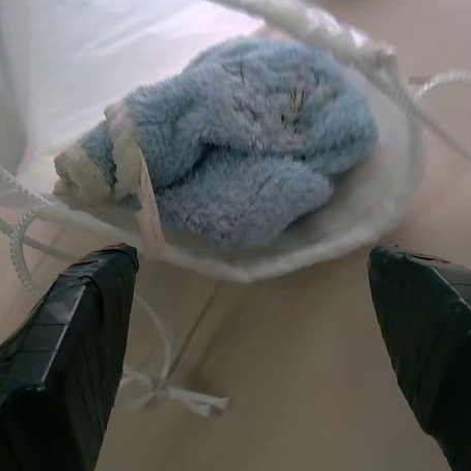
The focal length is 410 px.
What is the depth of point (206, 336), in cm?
17.0
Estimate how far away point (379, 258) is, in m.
0.09
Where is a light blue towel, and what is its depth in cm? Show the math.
Pixel: (241, 144)
Edge pixels: (167, 78), (274, 239)
Span in pixels = sqrt((274 - 167)^2 + (239 - 78)^2) = 193 px
Physical span ≈ 6.6 cm
Depth = focal length * physical span / span in pixels = 410 * 6.6 / 193 = 14.0 cm
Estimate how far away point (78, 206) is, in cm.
15.1
